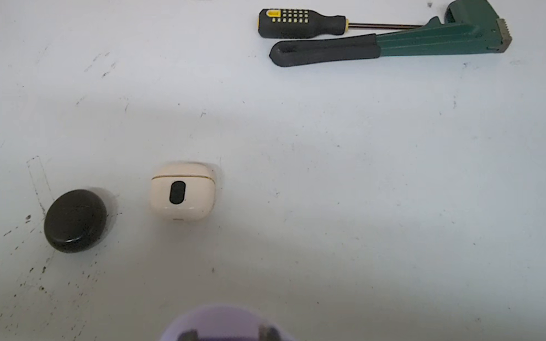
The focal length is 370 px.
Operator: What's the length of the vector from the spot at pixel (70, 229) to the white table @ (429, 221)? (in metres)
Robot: 0.278 m
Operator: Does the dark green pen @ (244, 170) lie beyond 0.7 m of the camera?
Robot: Dark green pen not visible
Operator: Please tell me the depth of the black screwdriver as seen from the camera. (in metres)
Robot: 0.379 m
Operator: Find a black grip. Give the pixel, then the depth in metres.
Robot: (335, 51), 0.375 m
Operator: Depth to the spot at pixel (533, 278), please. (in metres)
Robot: 0.286 m
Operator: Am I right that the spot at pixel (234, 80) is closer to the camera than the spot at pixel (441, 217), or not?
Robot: No
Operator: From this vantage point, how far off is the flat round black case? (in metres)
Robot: 0.280 m
